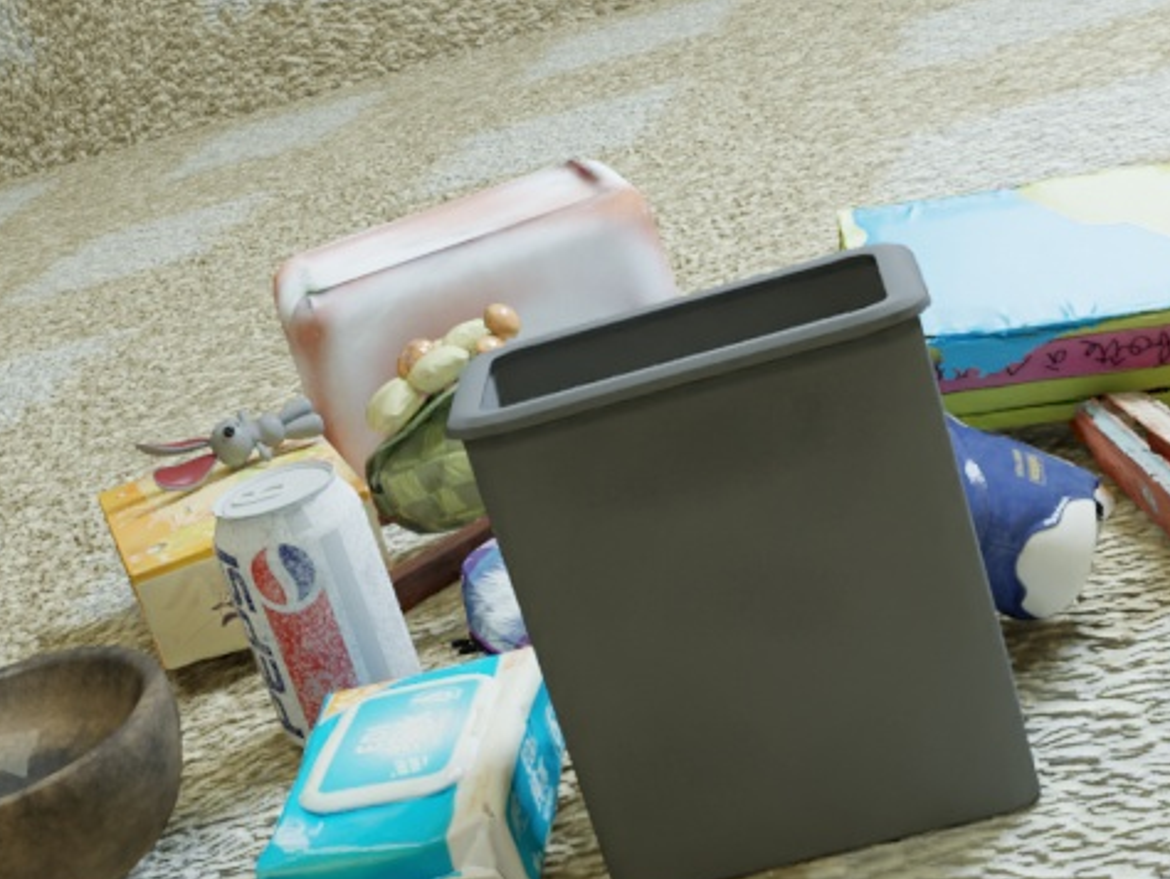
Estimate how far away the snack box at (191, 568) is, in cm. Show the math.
Opposite edges: (123, 566), (356, 477)
Actual size ≈ 15.0 cm
Apparent size = √((356 - 123)² + (566 - 477)²) = 249 px
Focal length ≈ 2260 px
Distance = focal length · actual size / apparent size = 2260 · 15.0 / 249 = 136.1 cm
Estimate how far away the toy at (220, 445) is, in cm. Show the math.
Opposite edges: (153, 475), (323, 421)
Actual size ≈ 10.8 cm
Apparent size = √((323 - 153)² + (475 - 421)²) = 178 px
Distance = focal length · actual size / apparent size = 2260 · 10.8 / 178 = 137.1 cm
